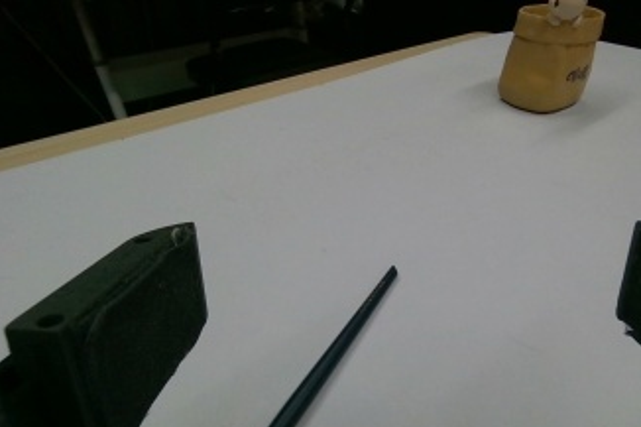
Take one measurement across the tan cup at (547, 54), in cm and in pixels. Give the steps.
Real size ≈ 7.3 cm
Edge pixels: (511, 45), (591, 67)
Size in pixels = √((591 − 511)² + (67 − 45)²) = 83 px
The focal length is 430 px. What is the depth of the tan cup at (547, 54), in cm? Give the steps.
Depth = focal length × real size ÷ size in pixels = 430 × 7.3 ÷ 83 = 37.8 cm
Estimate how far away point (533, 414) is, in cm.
16.3
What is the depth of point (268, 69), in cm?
115.6
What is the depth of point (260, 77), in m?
1.140
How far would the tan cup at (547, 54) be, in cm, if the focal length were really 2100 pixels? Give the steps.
Depth = focal length × real size ÷ size in pixels = 2100 × 7.3 ÷ 83 = 184.7 cm
